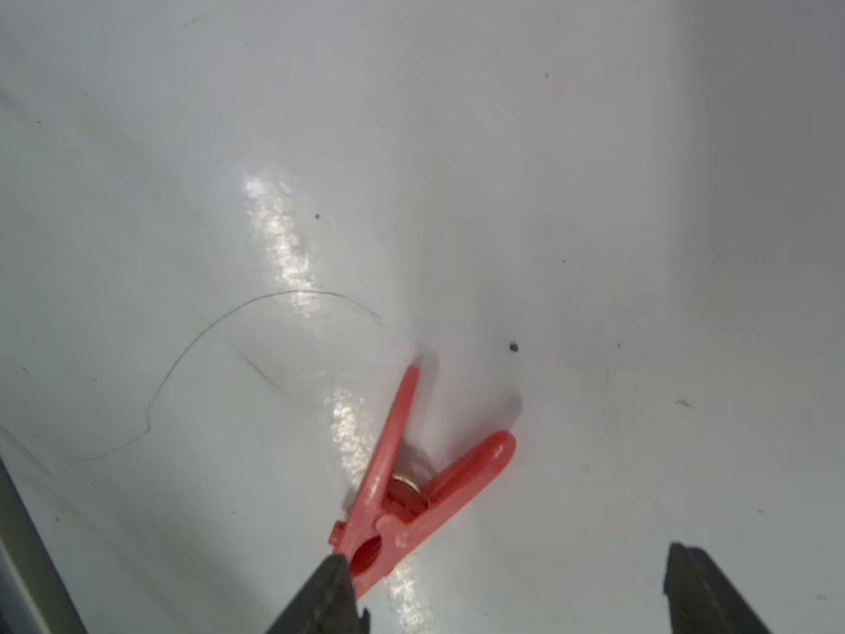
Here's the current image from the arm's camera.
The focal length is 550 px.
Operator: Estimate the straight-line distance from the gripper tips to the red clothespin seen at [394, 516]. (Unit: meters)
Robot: 0.038
